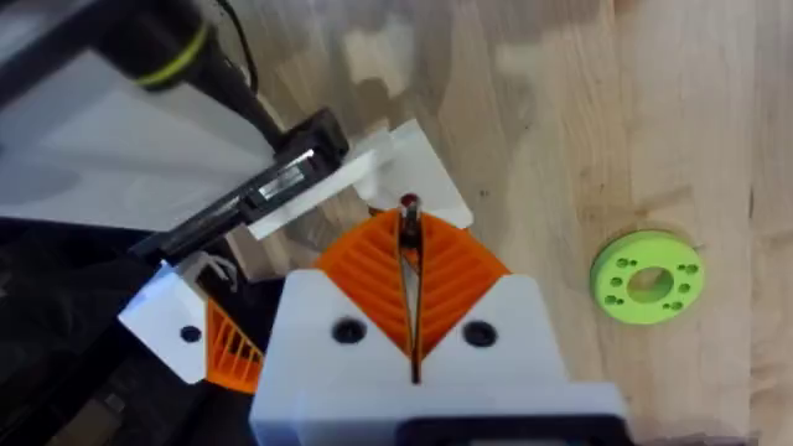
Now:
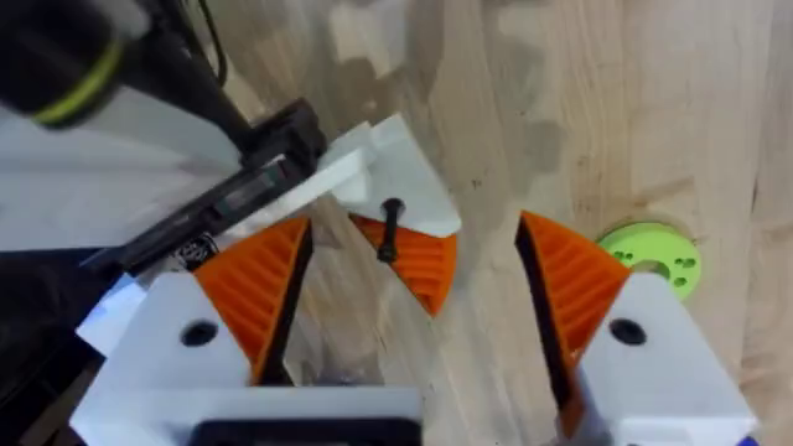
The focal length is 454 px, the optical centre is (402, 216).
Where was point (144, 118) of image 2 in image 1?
[199, 111]
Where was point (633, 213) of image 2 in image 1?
[635, 222]
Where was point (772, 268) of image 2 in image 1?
[774, 275]
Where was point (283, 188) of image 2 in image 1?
[312, 181]
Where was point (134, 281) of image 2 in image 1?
[173, 271]
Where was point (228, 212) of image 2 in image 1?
[262, 203]
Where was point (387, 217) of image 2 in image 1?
[403, 211]
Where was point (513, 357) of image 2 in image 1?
hidden
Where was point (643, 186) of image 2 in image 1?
[643, 195]
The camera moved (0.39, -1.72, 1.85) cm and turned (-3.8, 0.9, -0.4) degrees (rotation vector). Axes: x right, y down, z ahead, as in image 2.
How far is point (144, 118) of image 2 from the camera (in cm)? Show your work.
Match in image 1: (199, 111)
Lens distortion: small
With the camera's turn undone = (199, 111) rotated by (3.8, -0.9, 0.4) degrees = (187, 76)
Shift in x = 187 − 144 = 43 px
Pixels from centre = 187 − 402 = -215 px
Depth = (focal length × move right − pixels from centre × move ahead) / shift = (454 × 0.39 − (-215) × 1.85) / 43 = (177.06 − (-397.75)) / 43 = 574.81 / 43 = 13.4 cm
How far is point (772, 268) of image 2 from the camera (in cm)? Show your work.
Match in image 1: (774, 275)
Lens distortion: small
With the camera's turn undone = (774, 275) rotated by (3.8, -0.9, 0.4) degrees = (760, 247)
Shift in y = 247 − 268 = -21 px
Pixels from centre = 247 − 216 = 31 px
Depth = (focal length × move down − pixels from centre × move ahead) / shift = (454 × (-1.72) − 31 × 1.85) / (-21) = (-780.88 − 57.35) / (-21) = -838.23 / (-21) = 39.9 cm
